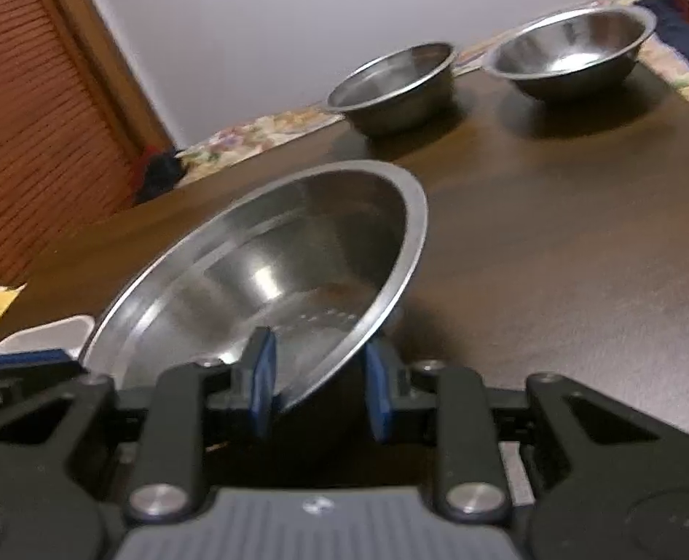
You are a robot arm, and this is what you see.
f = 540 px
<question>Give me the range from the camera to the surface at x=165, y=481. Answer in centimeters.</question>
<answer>6.3 centimeters</answer>
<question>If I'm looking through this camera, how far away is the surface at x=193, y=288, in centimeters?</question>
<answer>22.9 centimeters</answer>
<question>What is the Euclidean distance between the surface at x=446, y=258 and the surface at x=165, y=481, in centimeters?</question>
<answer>21.9 centimeters</answer>
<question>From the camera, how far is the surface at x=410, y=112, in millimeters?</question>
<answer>402 millimeters</answer>
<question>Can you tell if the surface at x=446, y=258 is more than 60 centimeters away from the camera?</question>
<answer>no</answer>
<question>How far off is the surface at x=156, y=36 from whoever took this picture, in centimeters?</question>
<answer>223.4 centimeters</answer>
